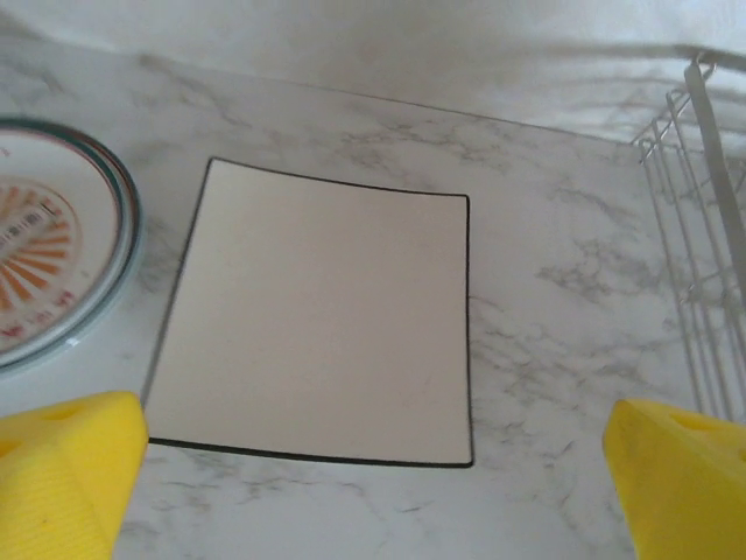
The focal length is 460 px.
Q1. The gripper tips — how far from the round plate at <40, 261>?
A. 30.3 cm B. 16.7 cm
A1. A

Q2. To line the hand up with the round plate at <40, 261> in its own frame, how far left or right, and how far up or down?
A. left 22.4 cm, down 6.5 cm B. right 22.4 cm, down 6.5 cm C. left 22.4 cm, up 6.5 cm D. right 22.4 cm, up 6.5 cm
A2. A

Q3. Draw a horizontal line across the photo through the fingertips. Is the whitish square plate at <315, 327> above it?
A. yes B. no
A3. A

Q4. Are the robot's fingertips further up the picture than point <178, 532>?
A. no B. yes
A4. B

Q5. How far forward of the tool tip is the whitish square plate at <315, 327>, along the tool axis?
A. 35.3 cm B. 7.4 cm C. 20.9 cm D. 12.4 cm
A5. C

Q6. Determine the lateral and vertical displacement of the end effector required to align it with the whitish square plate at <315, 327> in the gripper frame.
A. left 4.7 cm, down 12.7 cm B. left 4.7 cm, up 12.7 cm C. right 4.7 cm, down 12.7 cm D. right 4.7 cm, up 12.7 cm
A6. A

